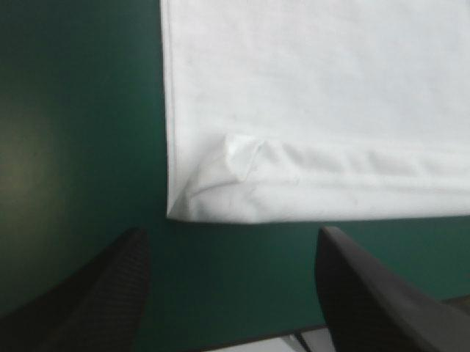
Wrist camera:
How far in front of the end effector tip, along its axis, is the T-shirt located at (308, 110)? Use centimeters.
Approximately 6.4 cm.

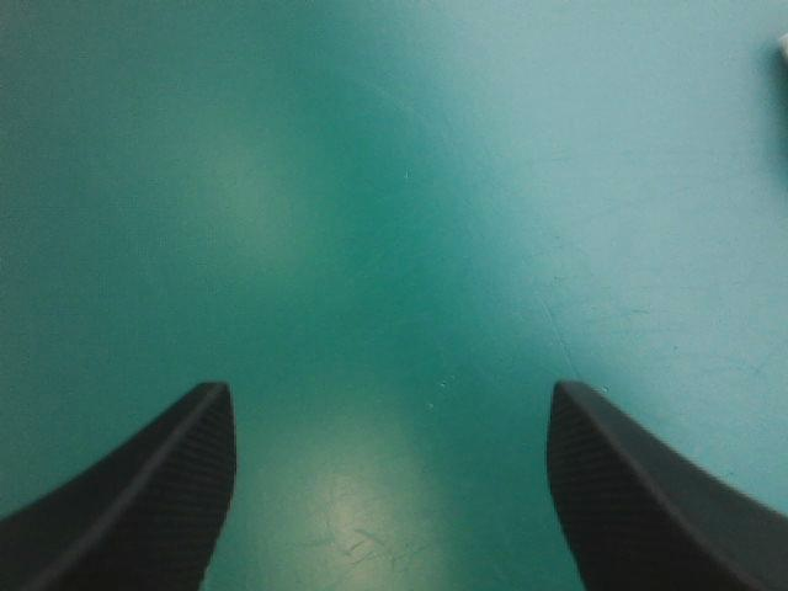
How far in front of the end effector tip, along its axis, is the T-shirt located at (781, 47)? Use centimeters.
Approximately 23.9 cm.

